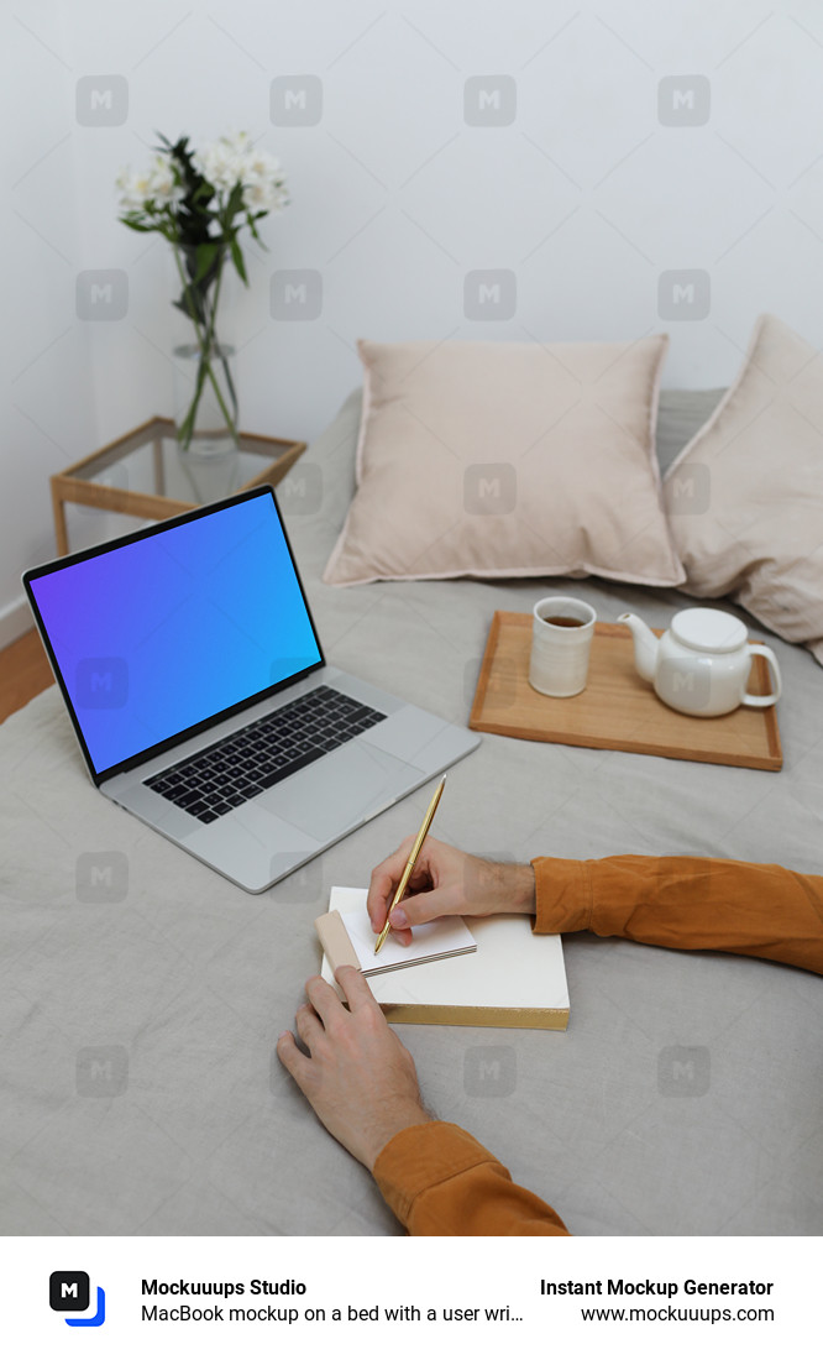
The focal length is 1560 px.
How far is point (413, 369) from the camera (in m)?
2.116
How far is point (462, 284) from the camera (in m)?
2.488
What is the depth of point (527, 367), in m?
2.093
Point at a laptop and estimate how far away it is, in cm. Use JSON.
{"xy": [224, 695], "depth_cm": 172.0}
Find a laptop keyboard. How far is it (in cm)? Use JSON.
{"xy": [265, 753], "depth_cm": 167.2}
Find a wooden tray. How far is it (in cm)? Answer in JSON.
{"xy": [614, 704], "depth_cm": 180.3}
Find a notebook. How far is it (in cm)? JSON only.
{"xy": [462, 981], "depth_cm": 140.3}
